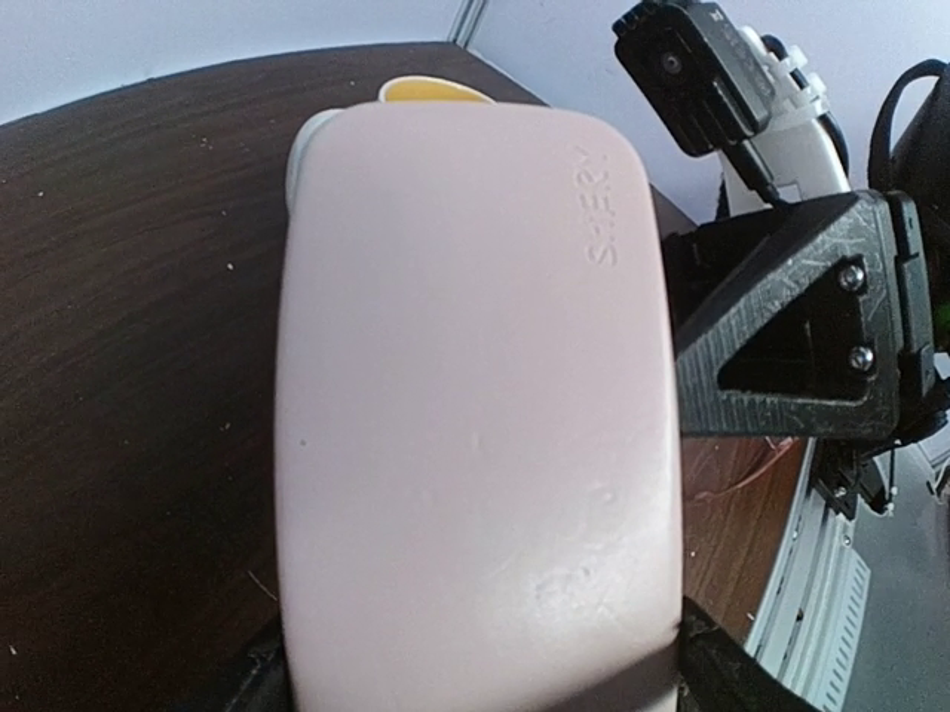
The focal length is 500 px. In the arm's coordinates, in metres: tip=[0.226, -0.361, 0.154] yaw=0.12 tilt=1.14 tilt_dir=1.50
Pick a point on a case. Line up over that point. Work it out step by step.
Case: pixel (468, 386)
Spot straight below the gripper: (492, 629)
Error right in the picture ≈ -0.020 m
Error up in the picture ≈ 0.030 m
Picture right, in the arm's axes = (cos(yaw), sin(yaw)) = (cos(0.12), sin(0.12)) = (0.993, 0.120)
Picture up, in the arm's axes = (-sin(yaw), cos(yaw)) = (-0.120, 0.993)
Move = error right × picture right + error up × picture up = -0.020 × (0.993, 0.120) + 0.030 × (-0.120, 0.993) = (-0.023, 0.027) m
New position = tip + move = (0.226, -0.361) + (-0.023, 0.027) = (0.203, -0.334) m
Distance to move = √((-0.023)² + 0.027²) = 0.035 m
Already lined up (within 0.02 m)? 0.035 ≥ 0.02, so no
